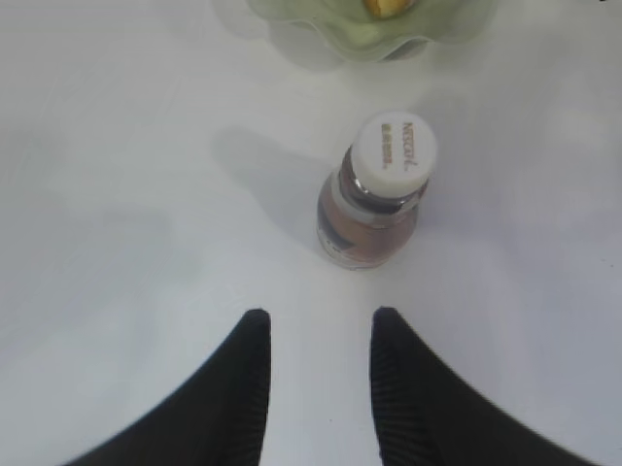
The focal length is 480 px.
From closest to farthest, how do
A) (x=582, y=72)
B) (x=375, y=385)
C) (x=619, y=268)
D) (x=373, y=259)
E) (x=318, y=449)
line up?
(x=375, y=385) < (x=373, y=259) < (x=318, y=449) < (x=619, y=268) < (x=582, y=72)

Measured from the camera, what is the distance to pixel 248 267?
335 mm

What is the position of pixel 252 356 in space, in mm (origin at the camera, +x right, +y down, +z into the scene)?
(-12, 27, 93)

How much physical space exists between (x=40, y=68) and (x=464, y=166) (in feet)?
1.083

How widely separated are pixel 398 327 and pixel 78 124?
33.3 centimetres

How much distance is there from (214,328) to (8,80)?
0.249m

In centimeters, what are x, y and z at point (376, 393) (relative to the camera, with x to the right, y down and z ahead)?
(1.5, 4.0, 11.0)

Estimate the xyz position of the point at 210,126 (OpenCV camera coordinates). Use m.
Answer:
(-0.076, -0.068, 0.360)

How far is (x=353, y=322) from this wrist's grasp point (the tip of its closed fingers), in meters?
0.211

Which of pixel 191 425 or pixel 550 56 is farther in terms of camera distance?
pixel 550 56

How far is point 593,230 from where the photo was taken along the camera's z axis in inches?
13.31

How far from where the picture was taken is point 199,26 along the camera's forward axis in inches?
14.94

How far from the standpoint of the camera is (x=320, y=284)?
0.332m

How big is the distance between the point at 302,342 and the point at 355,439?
0.069 m

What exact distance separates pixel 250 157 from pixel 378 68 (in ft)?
0.399

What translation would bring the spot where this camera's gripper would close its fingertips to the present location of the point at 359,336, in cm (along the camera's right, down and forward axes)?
(3.0, 4.9, 20.3)

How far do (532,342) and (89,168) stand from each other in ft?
1.093

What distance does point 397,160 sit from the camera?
0.178m

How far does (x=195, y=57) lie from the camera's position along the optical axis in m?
0.373

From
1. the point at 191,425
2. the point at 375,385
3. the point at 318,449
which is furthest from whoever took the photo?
the point at 318,449

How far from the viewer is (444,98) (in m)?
0.364

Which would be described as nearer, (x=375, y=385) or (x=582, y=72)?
(x=375, y=385)

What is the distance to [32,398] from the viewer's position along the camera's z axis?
0.316m

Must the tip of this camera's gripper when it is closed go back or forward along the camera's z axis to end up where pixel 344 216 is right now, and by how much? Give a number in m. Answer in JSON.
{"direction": "forward", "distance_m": 0.114}

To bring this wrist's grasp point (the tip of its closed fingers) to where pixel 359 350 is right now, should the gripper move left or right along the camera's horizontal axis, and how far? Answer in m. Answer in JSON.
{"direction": "right", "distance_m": 0.030}

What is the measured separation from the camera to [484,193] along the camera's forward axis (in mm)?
346

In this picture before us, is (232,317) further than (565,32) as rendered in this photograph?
No
